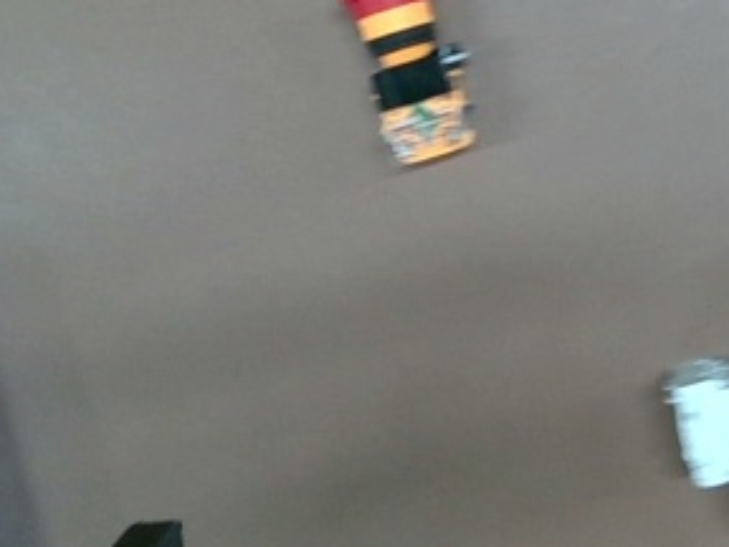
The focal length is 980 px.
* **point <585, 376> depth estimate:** 17 inches
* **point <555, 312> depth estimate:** 17 inches
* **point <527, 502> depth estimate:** 17 inches
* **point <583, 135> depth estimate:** 16 inches
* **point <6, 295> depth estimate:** 19 inches
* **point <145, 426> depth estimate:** 19 inches
